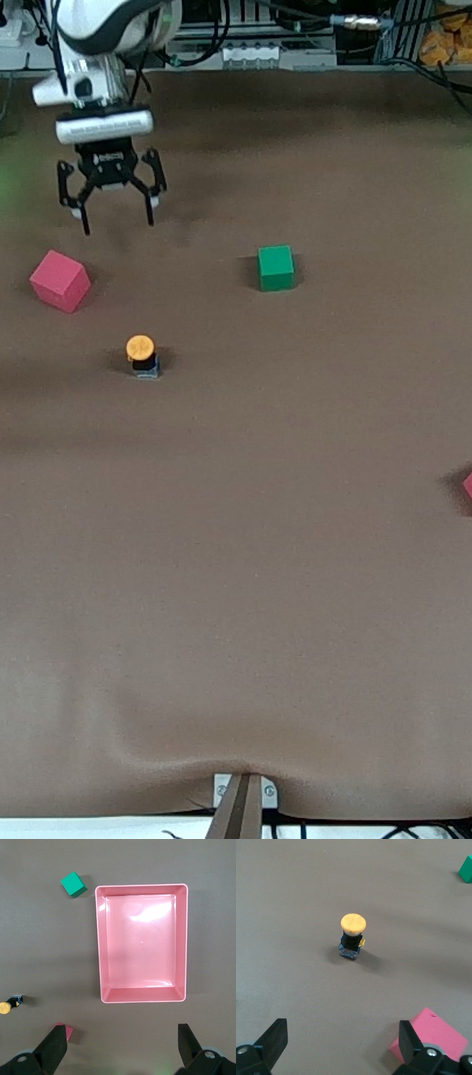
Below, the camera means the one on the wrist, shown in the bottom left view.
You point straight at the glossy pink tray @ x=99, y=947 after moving 3.3 in to the left and 1.8 in up.
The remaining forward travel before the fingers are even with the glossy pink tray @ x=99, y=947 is 14.7 in.
